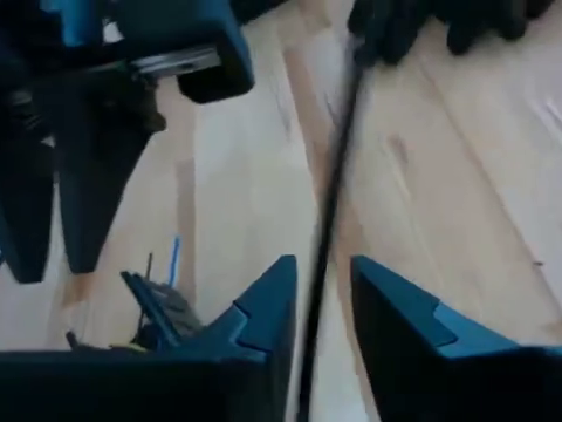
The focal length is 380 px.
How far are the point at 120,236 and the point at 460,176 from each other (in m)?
0.251

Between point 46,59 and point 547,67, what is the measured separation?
0.241m

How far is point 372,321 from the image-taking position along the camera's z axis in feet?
0.276

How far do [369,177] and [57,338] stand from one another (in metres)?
0.251

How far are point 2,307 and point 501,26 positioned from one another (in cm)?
43.4

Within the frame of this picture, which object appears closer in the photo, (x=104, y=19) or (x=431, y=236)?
(x=104, y=19)

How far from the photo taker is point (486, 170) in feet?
0.622

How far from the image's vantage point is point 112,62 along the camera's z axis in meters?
0.155

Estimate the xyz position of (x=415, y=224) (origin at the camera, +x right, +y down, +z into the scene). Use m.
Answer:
(0.070, 0.007, 0.195)

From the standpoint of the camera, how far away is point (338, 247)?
210 millimetres

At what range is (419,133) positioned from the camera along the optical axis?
219 mm

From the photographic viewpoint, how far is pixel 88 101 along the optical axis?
159 millimetres

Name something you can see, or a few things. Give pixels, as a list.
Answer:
- thin black strand [333, 176]

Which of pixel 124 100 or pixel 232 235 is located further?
pixel 232 235

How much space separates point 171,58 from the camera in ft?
0.527

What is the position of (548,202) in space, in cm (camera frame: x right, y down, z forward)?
(12.4, -0.4, 16.9)

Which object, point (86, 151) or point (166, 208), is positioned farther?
point (166, 208)

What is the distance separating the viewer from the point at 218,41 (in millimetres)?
156
